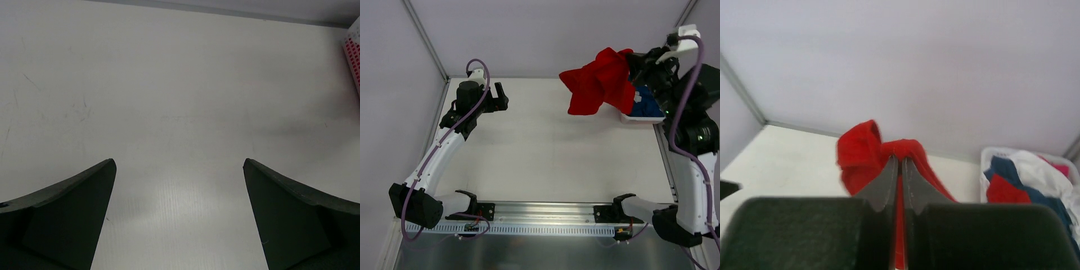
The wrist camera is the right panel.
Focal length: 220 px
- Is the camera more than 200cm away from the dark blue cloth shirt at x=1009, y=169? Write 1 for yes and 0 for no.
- 0
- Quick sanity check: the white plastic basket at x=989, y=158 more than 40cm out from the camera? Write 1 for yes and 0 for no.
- 1
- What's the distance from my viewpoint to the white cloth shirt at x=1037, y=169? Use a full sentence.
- The white cloth shirt at x=1037, y=169 is at a depth of 63.2cm.
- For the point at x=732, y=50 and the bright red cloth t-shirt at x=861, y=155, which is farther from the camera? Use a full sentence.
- Out of the point at x=732, y=50 and the bright red cloth t-shirt at x=861, y=155, the one further from the camera is the point at x=732, y=50.
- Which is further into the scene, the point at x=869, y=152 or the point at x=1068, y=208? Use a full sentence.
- Of the point at x=869, y=152 and the point at x=1068, y=208, the camera is farther from the point at x=1068, y=208.
